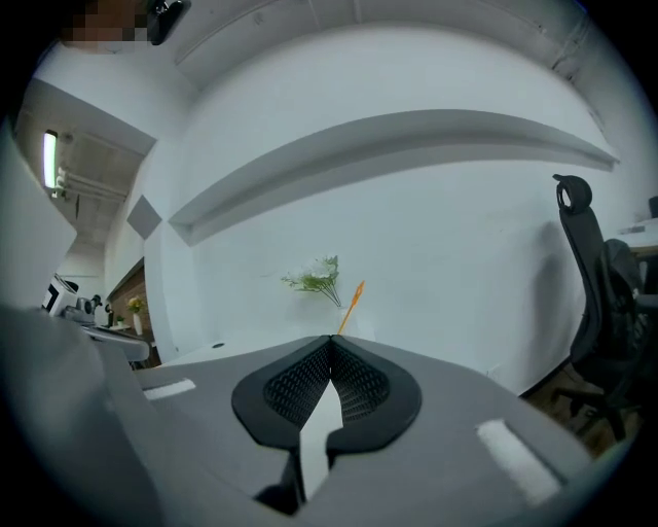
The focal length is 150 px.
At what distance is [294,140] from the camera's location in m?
0.46

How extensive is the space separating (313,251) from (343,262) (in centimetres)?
12.7

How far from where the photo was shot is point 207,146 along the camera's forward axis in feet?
1.96

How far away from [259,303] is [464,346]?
86.3cm

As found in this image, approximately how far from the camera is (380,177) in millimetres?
545

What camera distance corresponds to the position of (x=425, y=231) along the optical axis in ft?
1.64

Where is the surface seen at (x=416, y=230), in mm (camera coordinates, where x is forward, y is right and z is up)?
(508, 310, 109)

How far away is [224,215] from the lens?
70.9cm

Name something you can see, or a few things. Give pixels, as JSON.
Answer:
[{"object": "stick", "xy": [349, 307]}]

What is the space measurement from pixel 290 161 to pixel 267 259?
42.4 centimetres

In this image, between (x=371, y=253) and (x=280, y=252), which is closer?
(x=371, y=253)

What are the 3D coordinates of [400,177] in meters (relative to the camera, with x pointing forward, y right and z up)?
(0.528, 0.271, 0.321)

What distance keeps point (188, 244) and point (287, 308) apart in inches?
30.43

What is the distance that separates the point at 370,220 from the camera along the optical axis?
1.796 ft

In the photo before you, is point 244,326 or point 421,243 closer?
point 421,243

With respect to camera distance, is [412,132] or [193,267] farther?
[193,267]

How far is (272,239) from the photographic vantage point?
635mm

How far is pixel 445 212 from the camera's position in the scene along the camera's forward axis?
0.48m
